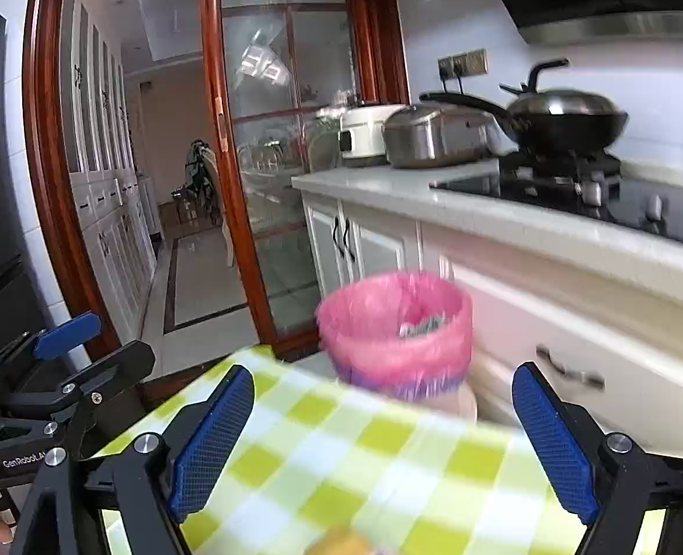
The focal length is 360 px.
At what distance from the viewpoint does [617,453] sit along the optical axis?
0.058 meters

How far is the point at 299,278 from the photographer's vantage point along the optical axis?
169.6cm

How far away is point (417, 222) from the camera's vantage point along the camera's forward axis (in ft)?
2.327

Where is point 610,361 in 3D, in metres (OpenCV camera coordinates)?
(0.350, 0.114, 0.369)

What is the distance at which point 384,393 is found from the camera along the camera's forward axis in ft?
1.595

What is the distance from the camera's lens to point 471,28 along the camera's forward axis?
1.003 m

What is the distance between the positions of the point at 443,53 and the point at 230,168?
956mm

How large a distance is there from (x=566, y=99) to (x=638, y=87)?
0.352 metres

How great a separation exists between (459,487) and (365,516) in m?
0.100

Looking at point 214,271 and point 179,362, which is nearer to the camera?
point 179,362

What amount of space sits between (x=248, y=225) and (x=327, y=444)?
1.198 metres

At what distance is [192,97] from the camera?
15.379ft

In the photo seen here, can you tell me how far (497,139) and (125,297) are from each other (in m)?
2.139

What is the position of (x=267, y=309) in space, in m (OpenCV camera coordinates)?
(-0.335, 0.144, 1.608)

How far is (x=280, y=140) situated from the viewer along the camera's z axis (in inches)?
57.59

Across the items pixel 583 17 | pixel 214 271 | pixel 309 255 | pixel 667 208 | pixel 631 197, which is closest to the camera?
pixel 667 208

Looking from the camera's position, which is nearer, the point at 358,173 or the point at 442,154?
the point at 442,154

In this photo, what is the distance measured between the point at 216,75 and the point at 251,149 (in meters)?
0.356

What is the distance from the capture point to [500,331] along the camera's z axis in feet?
1.874

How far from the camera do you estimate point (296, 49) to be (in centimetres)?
134.8

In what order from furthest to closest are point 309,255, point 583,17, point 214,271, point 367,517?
point 214,271 → point 309,255 → point 583,17 → point 367,517

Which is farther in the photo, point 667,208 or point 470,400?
point 470,400

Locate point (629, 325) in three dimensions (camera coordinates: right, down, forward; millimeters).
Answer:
(348, 61, 335)
